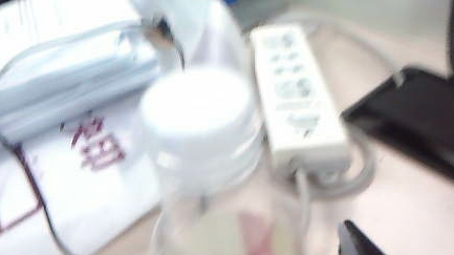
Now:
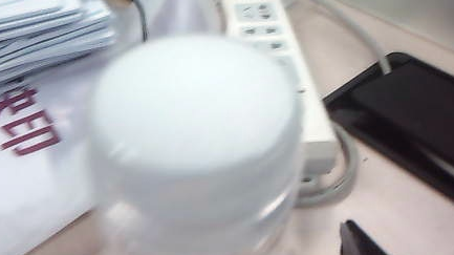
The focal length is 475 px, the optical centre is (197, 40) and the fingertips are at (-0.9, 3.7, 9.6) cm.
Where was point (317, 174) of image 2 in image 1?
[337, 170]
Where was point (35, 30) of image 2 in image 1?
[98, 74]
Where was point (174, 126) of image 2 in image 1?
[186, 116]
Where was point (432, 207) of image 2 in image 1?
[442, 193]
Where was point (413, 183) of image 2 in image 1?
[426, 175]
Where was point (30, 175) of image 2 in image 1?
[105, 184]
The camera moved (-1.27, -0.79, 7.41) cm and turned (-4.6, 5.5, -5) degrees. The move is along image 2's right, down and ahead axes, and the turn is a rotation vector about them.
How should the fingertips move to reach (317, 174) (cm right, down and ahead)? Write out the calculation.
In image 1: (337, 170)
Lens distortion: small
Corrected for the turn = (337, 170) rotated by (4.6, -5.5, 5) degrees = (277, 137)
Parallax in x = 277 - 317 = -40 px
Pixels from centre = 277 - 197 = 80 px
Depth = (focal length · move right - pixels from centre · move ahead) / parallax = (475 · (-1.27) - 80 · 7.41) / (-40) = (-603.25 - 592.8) / (-40) = -1196.05 / (-40) = 29.9 cm
Right of the camera = (x - centre x) · depth / focal length = (317 - 197) · 29.9 / 475 = 7.6 cm
Down from the camera = (y - centre y) · depth / focal length = (174 - 40) · 29.9 / 475 = 8.4 cm
Offset = (right, down, depth) - fingertips = (7.6, 8.4, 29.9) - (-0.9, 3.7, 9.6) = (8.5, 4.7, 20.3) cm
Is that point where the fingertips would close? no
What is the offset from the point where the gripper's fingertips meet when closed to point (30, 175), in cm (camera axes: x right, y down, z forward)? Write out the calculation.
In image 1: (105, 184)
Lens distortion: small
Corrected for the turn = (105, 184) rotated by (4.6, -5.5, 5) degrees = (48, 136)
Parallax in y = 136 - 175 = -39 px
Pixels from centre = 136 - 40 = 96 px
Depth = (focal length · move down - pixels from centre · move ahead) / parallax = (475 · (-0.79) - 96 · 7.41) / (-39) = (-375.25 - 711.36) / (-39) = -1086.61 / (-39) = 27.9 cm
Right of the camera = (x - centre x) · depth / focal length = (30 - 197) · 27.9 / 475 = -9.8 cm
Down from the camera = (y - centre y) · depth / focal length = (175 - 40) · 27.9 / 475 = 7.9 cm
Offset = (right, down, depth) - fingertips = (-9.8, 7.9, 27.9) - (-0.9, 3.7, 9.6) = (-8.9, 4.2, 18.3) cm
Is that point where the fingertips would close? no
